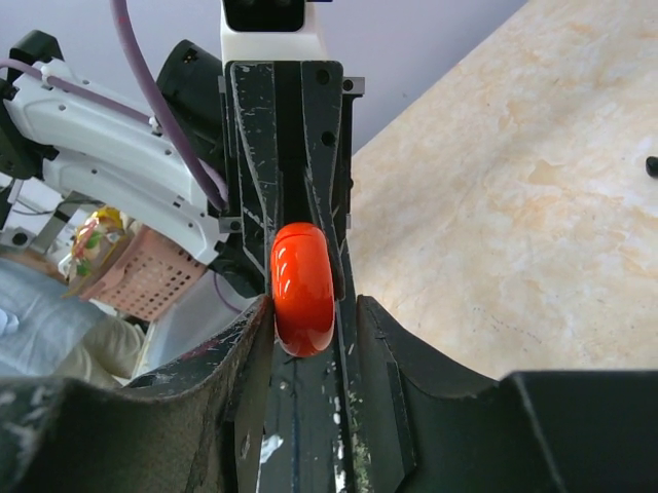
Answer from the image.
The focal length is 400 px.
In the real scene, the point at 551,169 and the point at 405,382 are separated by 15 inches, point to point.
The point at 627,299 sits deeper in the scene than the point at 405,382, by 8 inches.
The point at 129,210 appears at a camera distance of 17 inches.
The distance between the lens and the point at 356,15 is 25 inches.
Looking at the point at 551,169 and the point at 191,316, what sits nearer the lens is the point at 551,169.
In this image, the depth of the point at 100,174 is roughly 16 inches.
